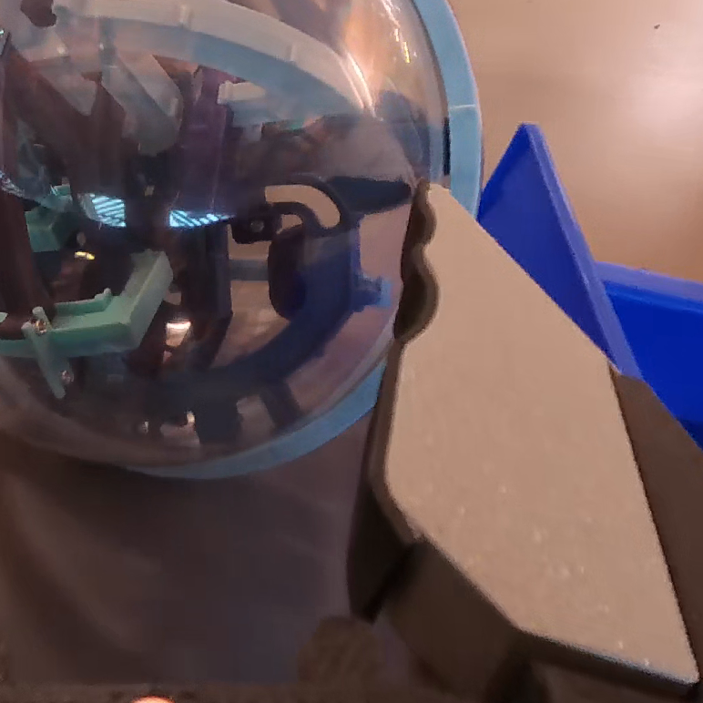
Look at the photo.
**Give the depth of point (58, 626) relative to the camera.**
Approx. 19.0 centimetres

**Which is nearer in depth, point (430, 477) or point (197, 92)?**
Point (430, 477)

**Tell me which of point (425, 637) and point (96, 41) is more distant from the lens.**
Point (96, 41)

**How much distance separates the camera from point (268, 402)?**
Approx. 15.5 centimetres

**Compute the depth of point (306, 161) in camera coordinates.**
Approx. 13.6 centimetres

